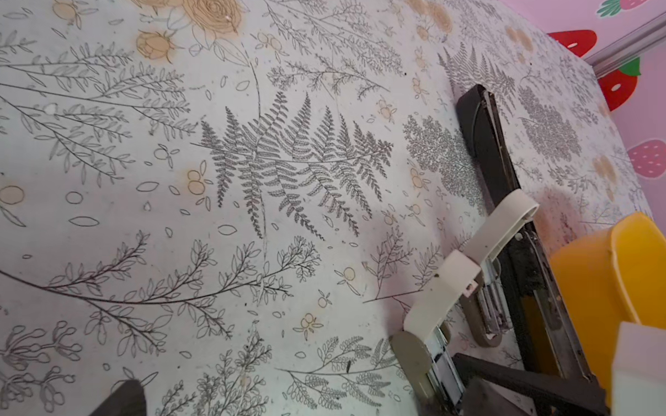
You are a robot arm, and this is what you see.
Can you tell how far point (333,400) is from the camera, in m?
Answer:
Approx. 0.207 m.
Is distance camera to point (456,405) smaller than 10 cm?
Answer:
No.
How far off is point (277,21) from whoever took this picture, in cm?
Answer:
Approx. 27.0 cm.
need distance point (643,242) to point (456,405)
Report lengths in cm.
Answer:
Approx. 31.3 cm.
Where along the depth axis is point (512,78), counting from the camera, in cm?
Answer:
Approx. 49.2 cm.
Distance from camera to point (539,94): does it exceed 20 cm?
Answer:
Yes.
